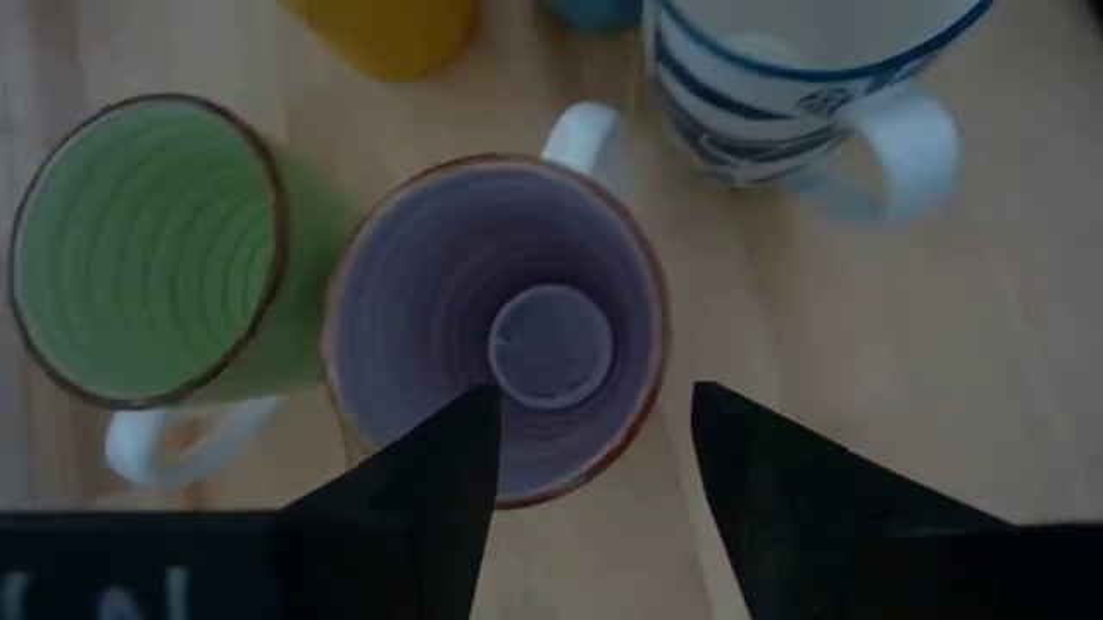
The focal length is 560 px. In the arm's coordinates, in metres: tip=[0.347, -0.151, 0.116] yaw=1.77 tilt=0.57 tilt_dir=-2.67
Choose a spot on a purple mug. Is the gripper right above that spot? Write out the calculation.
Purple mug: pixel (473, 223)
Going straight down, the gripper lands at: (613, 415)
Gap right in the picture ≈ -0.039 m
Gap up in the picture ≈ 0.055 m
Picture right, in the arm's axes = (cos(yaw), sin(yaw)) = (cos(1.77), sin(1.77)) = (-0.198, 0.980)
Picture up, in the arm's axes = (-sin(yaw), cos(yaw)) = (-0.980, -0.198)
Move = gap right × picture right + gap up × picture up = -0.039 × (-0.198, 0.980) + 0.055 × (-0.980, -0.198) = (-0.046, -0.049) m
New position = tip + move = (0.347, -0.151) + (-0.046, -0.049) = (0.301, -0.200) m
Length of the move = √((-0.046)² + (-0.049)²) = 0.067 m
Lined up (within 0.02 m)? 0.067 ≥ 0.02, so no
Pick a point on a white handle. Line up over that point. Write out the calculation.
White handle: pixel (140, 458)
Going straight down, the gripper lands at: (613, 415)
Gap right in the picture ≈ -0.143 m
Gap up in the picture ≈ -0.012 m
Picture right, in the arm's axes = (cos(yaw), sin(yaw)) = (cos(1.77), sin(1.77)) = (-0.198, 0.980)
Picture up, in the arm's axes = (-sin(yaw), cos(yaw)) = (-0.980, -0.198)
Move = gap right × picture right + gap up × picture up = -0.143 × (-0.198, 0.980) + (-0.012) × (-0.980, -0.198) = (0.040, -0.138) m
New position = tip + move = (0.347, -0.151) + (0.040, -0.138) = (0.387, -0.289) m
Length of the move = √(0.040² + (-0.138)²) = 0.144 m
Lined up before the move (within 0.02 m)? 0.144 ≥ 0.02, so no
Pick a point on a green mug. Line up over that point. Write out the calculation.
Green mug: pixel (181, 231)
Going straight down, the gripper lands at: (613, 415)
Gap right in the picture ≈ -0.146 m
Gap up in the picture ≈ 0.062 m
Picture right, in the arm's axes = (cos(yaw), sin(yaw)) = (cos(1.77), sin(1.77)) = (-0.198, 0.980)
Picture up, in the arm's axes = (-sin(yaw), cos(yaw)) = (-0.980, -0.198)
Move = gap right × picture right + gap up × picture up = -0.146 × (-0.198, 0.980) + 0.062 × (-0.980, -0.198) = (-0.032, -0.155) m
New position = tip + move = (0.347, -0.151) + (-0.032, -0.155) = (0.315, -0.306) m
Length of the move = √((-0.032)² + (-0.155)²) = 0.158 m
Lined up before the move (within 0.02 m)? 0.158 ≥ 0.02, so no
